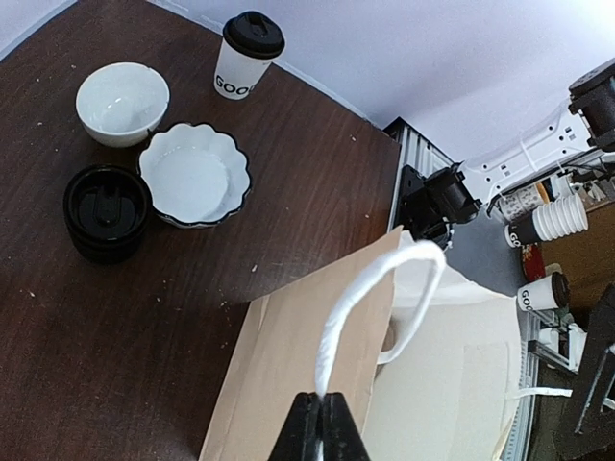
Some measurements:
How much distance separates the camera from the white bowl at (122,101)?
It's about 0.345 m away.
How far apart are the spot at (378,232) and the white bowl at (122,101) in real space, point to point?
Around 0.428 m, point to point.
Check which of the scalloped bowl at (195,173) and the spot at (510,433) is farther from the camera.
I'd go with the spot at (510,433).
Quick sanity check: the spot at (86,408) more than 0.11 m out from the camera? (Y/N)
Y
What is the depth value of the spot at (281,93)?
It's about 0.512 m away.
